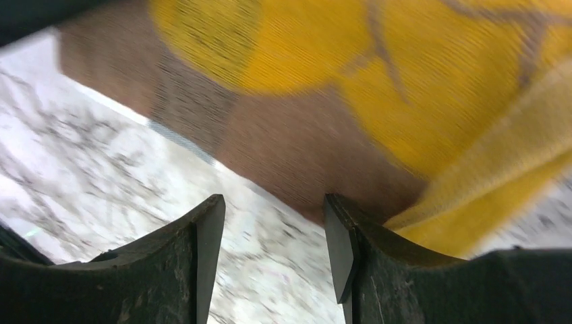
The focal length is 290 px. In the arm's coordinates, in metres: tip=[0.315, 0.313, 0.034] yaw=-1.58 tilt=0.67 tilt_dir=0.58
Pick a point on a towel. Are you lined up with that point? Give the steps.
Towel: at (384, 101)
Going straight down, the gripper lands at: (284, 190)
Offset right in the image ≈ 0.048 m
Offset up in the image ≈ 0.051 m
Image right, in the arm's axes = (cos(yaw), sin(yaw)) = (cos(-1.58), sin(-1.58)) = (-0.009, -1.000)
Image up, in the arm's axes = (-sin(yaw), cos(yaw)) = (1.000, -0.009)
Move = offset right · image right + offset up · image up = 0.048 · (-0.009, -1.000) + 0.051 · (1.000, -0.009) = (0.051, -0.048) m
Target = tip + move = (0.315, 0.313) + (0.051, -0.048) = (0.366, 0.265) m
Length of the move = √(0.051² + (-0.048)²) = 0.070 m
Lined up (within 0.02 m)? 0.070 ≥ 0.02, so no
